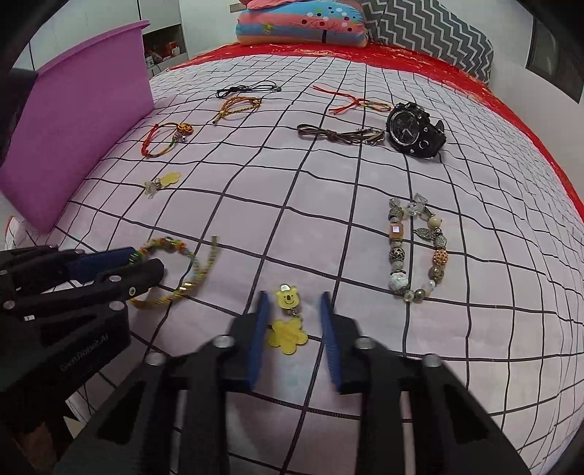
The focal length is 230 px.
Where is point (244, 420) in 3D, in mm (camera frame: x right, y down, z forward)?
(-24, 83, 84)

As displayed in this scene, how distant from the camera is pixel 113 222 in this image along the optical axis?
0.500 feet

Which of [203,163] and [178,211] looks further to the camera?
[203,163]

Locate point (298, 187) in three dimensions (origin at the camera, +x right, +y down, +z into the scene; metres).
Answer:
(0.004, -0.045, 0.163)

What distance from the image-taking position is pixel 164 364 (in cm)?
6.0

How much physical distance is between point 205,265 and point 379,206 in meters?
0.126

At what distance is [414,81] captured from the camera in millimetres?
402

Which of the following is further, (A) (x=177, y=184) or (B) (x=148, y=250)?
(A) (x=177, y=184)

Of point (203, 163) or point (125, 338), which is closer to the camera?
point (125, 338)

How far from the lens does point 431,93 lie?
13.98 inches

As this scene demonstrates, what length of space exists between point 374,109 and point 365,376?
30.8cm

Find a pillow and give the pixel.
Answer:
(302, 24)

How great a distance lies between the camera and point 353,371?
0.067 metres

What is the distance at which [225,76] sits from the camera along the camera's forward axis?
1.193 feet

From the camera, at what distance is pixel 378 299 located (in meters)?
0.120

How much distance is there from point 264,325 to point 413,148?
0.690 feet

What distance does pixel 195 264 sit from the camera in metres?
0.130

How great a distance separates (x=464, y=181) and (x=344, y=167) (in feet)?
0.442
